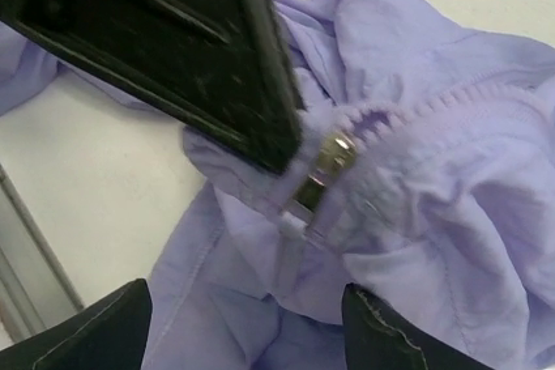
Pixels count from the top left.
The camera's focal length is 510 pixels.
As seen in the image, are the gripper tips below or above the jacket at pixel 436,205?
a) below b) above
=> a
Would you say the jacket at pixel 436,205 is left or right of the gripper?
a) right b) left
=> a
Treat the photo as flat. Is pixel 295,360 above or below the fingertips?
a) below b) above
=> a
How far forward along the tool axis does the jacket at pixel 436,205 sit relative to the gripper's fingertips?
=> 0.007 m
